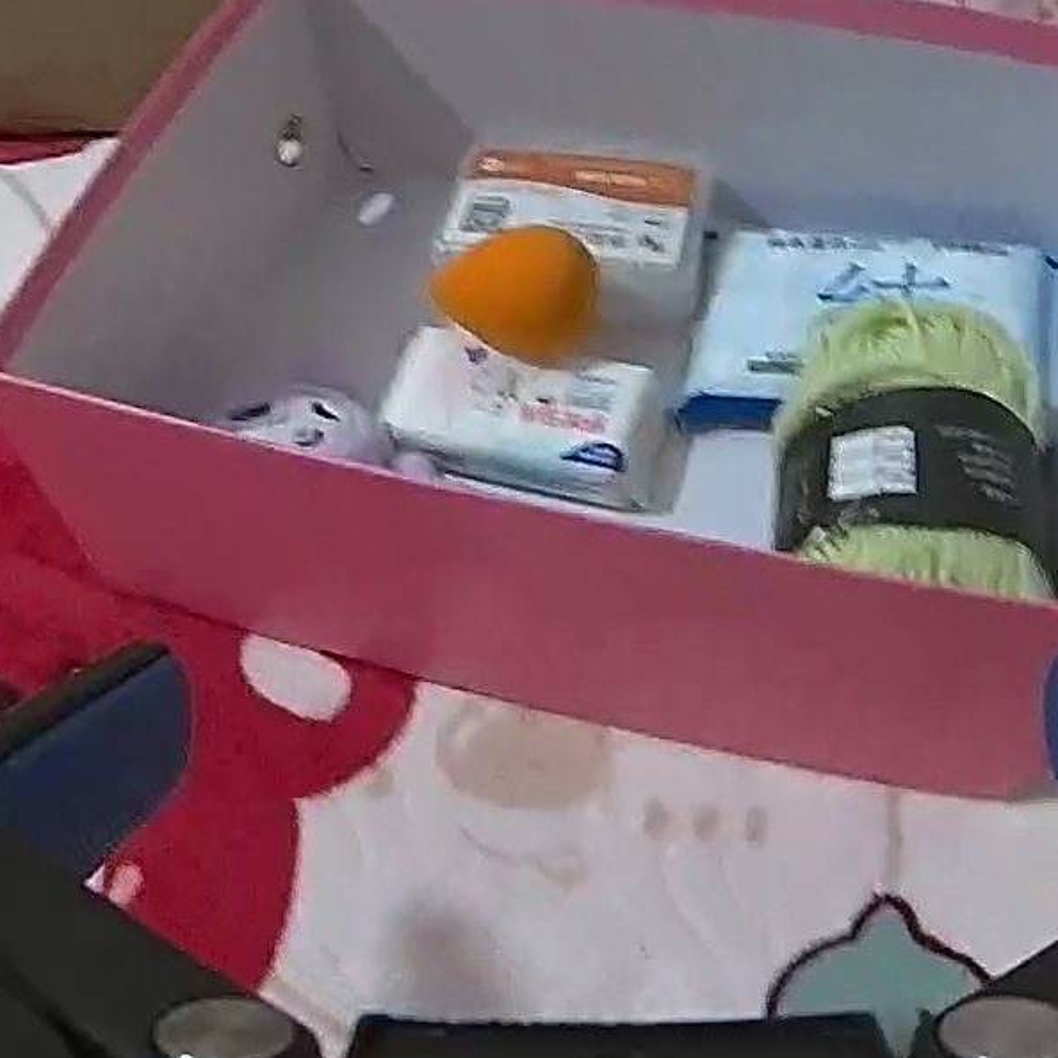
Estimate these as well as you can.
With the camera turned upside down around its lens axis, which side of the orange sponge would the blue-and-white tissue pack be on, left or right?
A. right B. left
B
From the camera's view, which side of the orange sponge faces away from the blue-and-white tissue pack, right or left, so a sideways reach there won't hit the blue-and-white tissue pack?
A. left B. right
A
